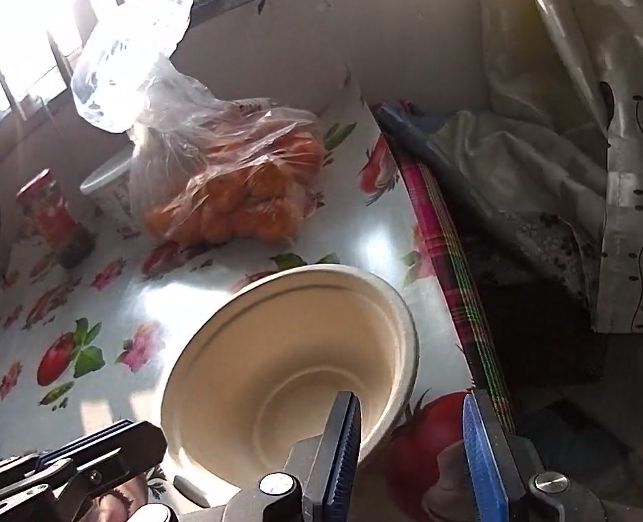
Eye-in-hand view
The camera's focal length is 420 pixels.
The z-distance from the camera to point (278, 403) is 21.9 cm.
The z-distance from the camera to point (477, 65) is 50.6 cm.
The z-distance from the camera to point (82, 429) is 27.5 cm.
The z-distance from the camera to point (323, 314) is 21.9 cm.
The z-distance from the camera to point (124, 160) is 46.3 cm.
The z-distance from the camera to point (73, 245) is 52.3 cm.
